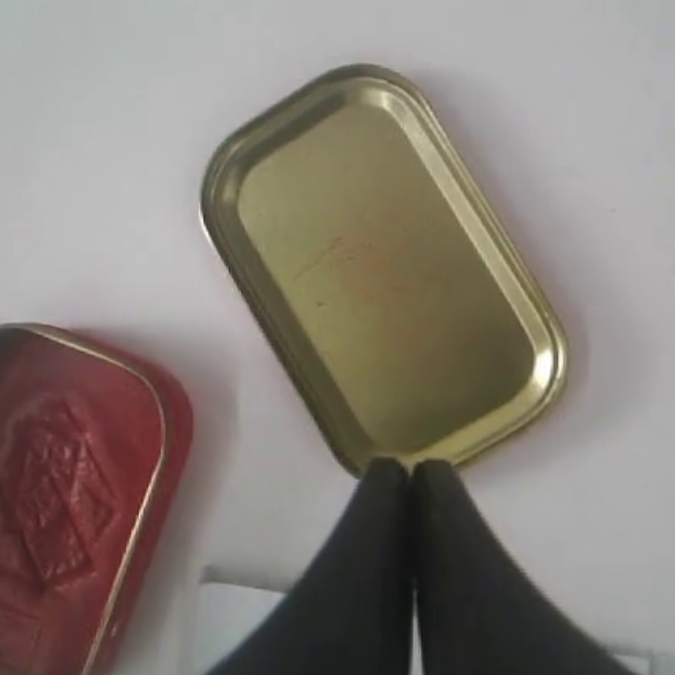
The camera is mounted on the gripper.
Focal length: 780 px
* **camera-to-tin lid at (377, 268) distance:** 272 millimetres
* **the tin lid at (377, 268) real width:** 90 millimetres
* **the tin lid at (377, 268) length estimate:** 142 millimetres
